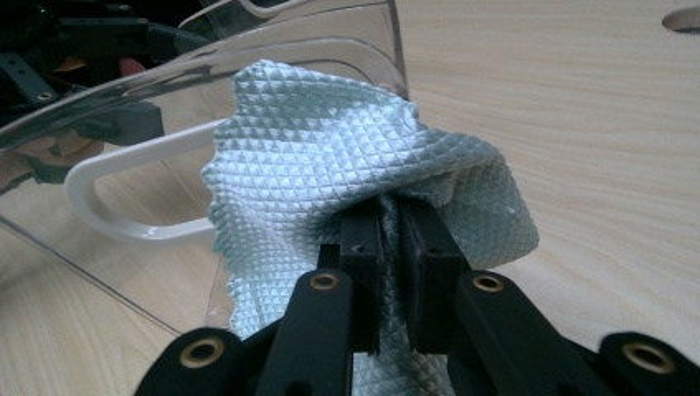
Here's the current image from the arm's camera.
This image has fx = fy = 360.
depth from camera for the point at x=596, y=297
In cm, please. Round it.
17 cm.
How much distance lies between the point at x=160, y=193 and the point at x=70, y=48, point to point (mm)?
147 mm.
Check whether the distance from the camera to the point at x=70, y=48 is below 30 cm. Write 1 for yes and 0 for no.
1
